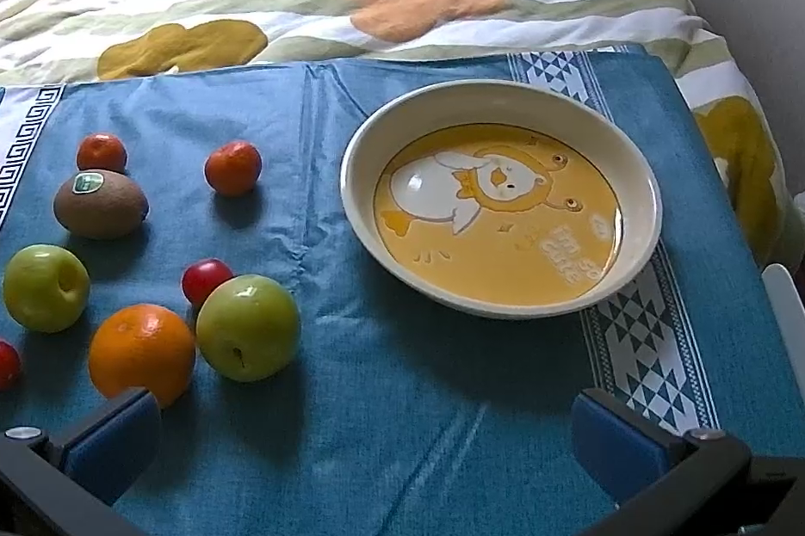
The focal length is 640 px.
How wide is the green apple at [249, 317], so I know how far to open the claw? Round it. Probably around 0.06 metres.
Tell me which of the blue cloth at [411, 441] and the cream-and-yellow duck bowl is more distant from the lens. The cream-and-yellow duck bowl lies farther out.
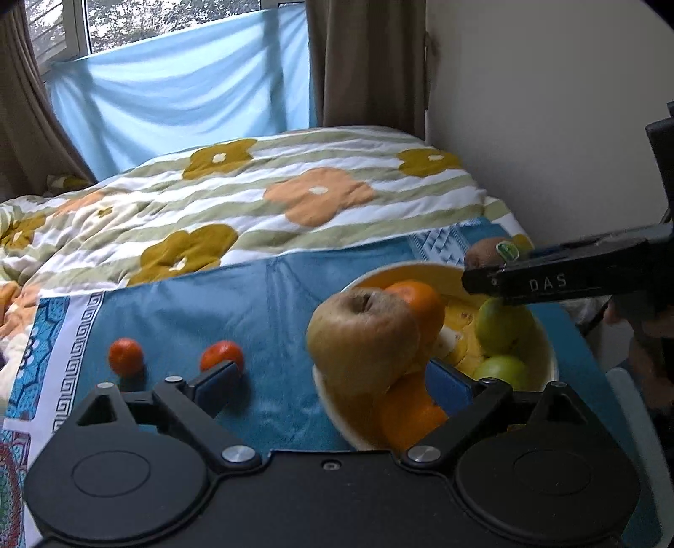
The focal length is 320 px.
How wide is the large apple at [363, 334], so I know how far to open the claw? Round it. Probably around 0.07 metres.
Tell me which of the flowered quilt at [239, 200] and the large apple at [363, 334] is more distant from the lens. The flowered quilt lies farther out.
